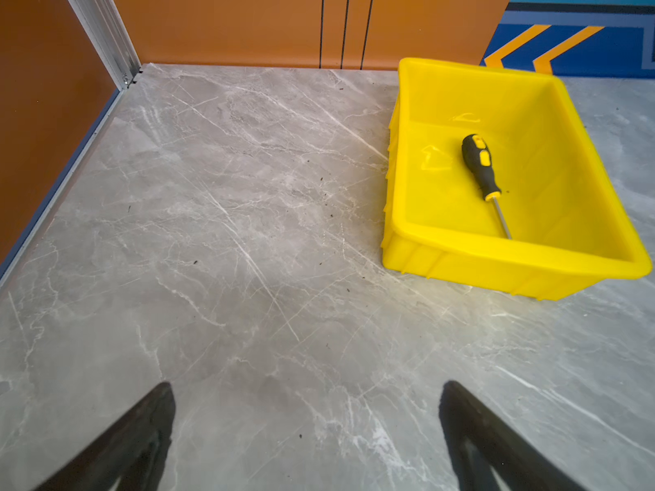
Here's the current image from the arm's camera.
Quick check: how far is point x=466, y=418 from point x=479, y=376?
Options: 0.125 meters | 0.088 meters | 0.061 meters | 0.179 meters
0.179 meters
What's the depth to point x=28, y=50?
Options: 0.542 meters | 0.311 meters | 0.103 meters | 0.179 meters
0.311 meters
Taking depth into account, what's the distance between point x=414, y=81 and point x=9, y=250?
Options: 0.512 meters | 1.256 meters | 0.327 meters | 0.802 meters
0.512 meters
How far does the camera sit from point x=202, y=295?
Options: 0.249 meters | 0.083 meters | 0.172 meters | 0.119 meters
0.249 meters
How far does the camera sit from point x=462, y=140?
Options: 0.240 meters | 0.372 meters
0.372 meters
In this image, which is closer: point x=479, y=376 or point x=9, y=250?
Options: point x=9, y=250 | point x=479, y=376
point x=479, y=376
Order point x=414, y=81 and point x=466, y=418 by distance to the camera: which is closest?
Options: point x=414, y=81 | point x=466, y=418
point x=466, y=418
